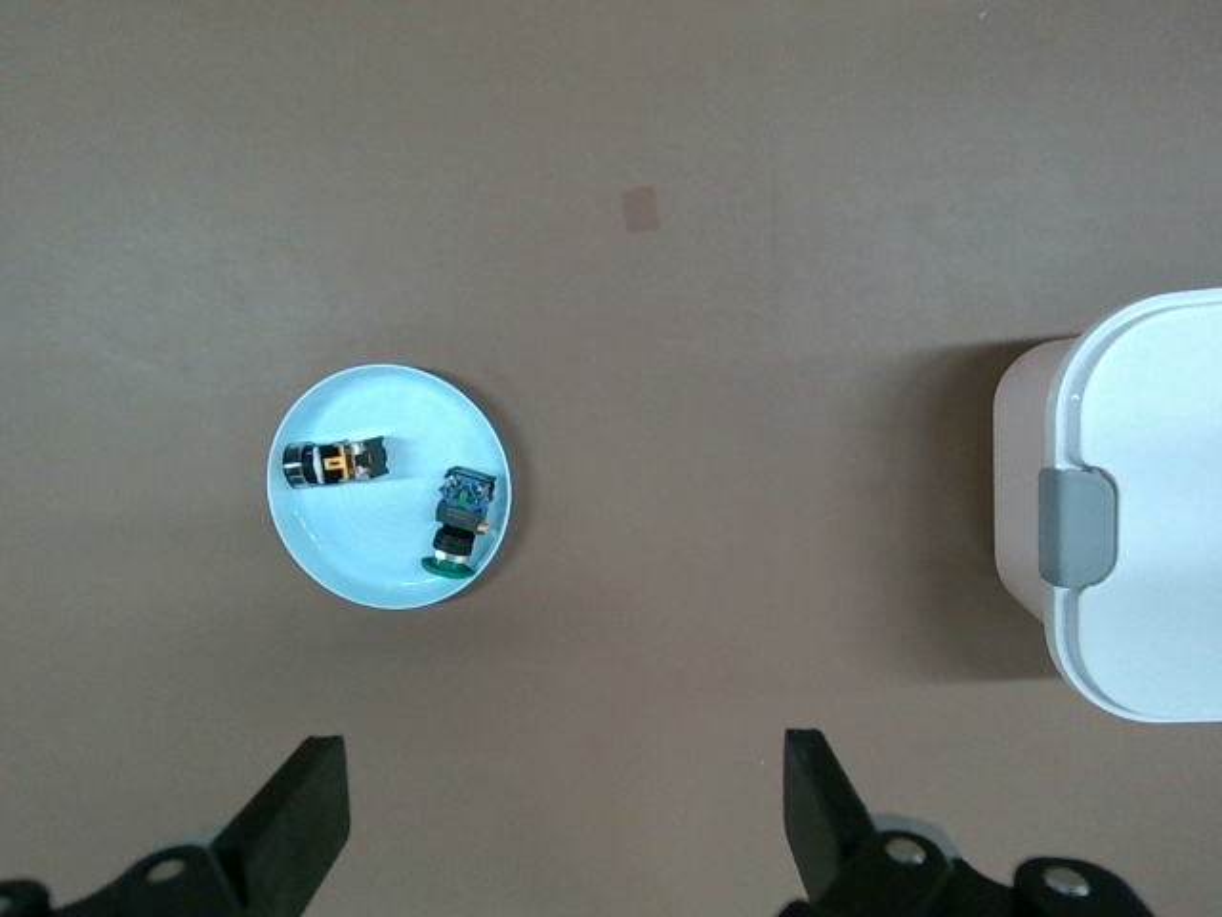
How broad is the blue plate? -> I'd put it at 185 mm.
